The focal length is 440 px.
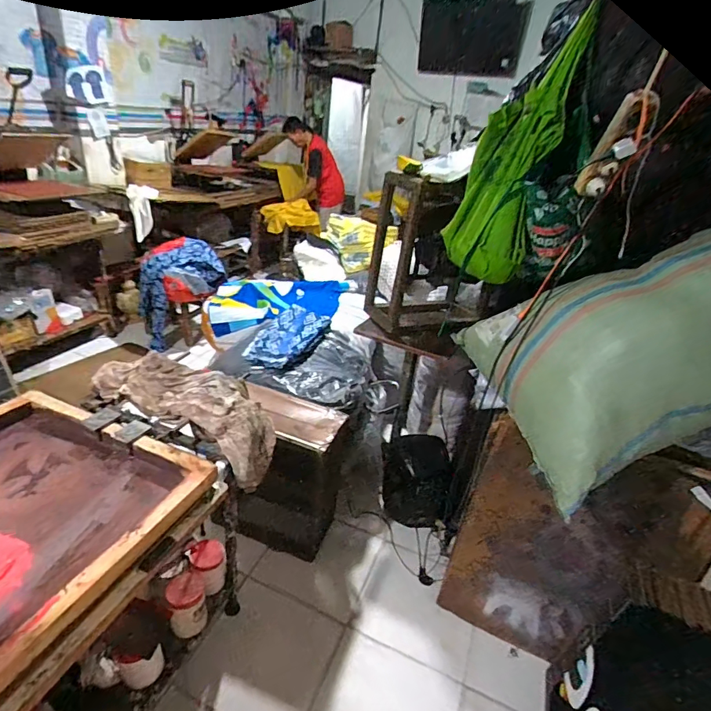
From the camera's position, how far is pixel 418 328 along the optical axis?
1.830 m

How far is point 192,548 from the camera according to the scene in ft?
4.296

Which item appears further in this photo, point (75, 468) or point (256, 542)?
point (256, 542)

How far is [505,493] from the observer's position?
54.47 inches

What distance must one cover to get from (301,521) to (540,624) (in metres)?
0.923

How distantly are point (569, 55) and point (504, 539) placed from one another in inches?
55.10

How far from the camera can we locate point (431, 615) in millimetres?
1603

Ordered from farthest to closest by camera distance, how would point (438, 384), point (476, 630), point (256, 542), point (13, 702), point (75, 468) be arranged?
point (438, 384), point (256, 542), point (476, 630), point (75, 468), point (13, 702)

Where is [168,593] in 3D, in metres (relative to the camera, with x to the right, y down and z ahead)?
(-0.515, 0.658, 1.173)

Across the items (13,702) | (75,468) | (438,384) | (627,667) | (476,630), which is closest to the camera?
(13,702)

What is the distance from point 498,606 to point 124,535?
1.269m

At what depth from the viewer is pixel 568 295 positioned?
1.137 m

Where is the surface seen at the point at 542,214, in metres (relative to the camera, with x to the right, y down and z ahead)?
(0.490, -0.368, 1.200)

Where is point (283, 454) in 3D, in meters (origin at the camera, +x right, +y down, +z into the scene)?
(-0.304, 0.416, 1.816)

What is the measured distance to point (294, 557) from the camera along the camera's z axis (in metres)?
1.752

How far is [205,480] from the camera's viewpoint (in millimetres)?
966

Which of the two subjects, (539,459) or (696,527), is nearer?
(539,459)

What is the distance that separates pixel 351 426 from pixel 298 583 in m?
0.666

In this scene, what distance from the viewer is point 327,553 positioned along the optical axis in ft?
5.913

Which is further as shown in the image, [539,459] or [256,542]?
[256,542]

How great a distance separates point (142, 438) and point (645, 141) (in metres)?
1.336

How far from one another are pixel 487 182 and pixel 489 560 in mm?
1217

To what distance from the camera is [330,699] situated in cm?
126.7
